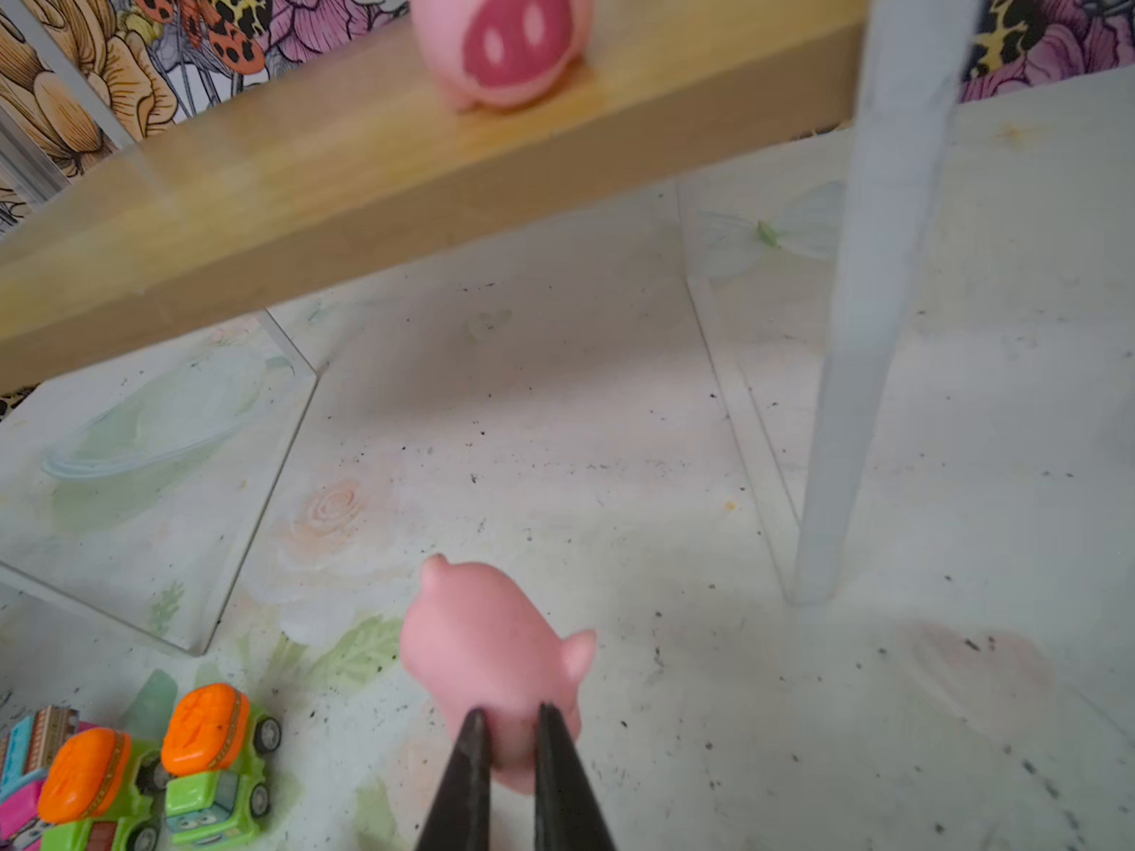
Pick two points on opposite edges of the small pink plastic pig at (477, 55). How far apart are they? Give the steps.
True size ≈ 2.7 cm
Opposite edges: (422, 55), (580, 55)
Apparent size = 580 - 422 = 158 px
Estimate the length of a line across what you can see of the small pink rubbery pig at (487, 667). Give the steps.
True size ≈ 4.3 cm
Opposite edges: (406, 615), (580, 728)
Apparent size = √((580 - 406)² + (728 - 615)²) = 207 px
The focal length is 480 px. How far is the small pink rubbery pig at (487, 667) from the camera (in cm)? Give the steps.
Distance = focal length · true size / apparent size = 480 · 4.3 / 207 = 10.0 cm
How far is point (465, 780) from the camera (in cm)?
7.4
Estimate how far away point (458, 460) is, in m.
0.275
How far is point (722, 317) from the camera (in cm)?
27.5
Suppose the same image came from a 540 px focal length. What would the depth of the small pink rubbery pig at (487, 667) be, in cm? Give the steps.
Distance = focal length · true size / apparent size = 540 · 4.3 / 207 = 11.2 cm
